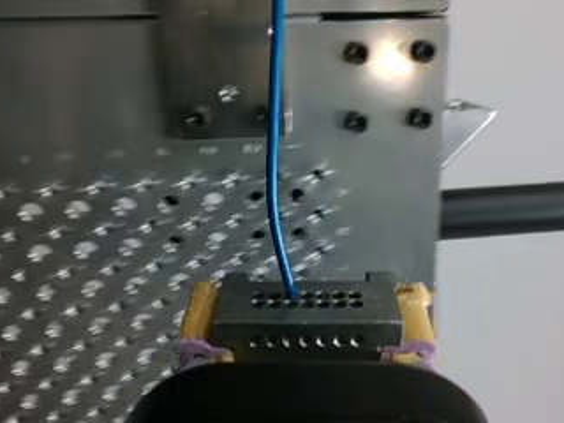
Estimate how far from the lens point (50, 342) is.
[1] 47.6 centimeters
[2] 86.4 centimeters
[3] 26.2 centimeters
[3]

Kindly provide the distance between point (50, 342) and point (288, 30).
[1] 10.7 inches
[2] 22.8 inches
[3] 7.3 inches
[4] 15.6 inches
[3]

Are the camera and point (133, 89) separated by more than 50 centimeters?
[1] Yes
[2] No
[2]

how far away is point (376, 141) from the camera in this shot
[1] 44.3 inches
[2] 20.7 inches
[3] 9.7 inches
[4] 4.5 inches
[3]

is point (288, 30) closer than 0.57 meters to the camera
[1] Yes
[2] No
[1]

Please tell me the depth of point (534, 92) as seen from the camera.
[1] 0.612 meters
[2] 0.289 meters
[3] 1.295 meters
[2]

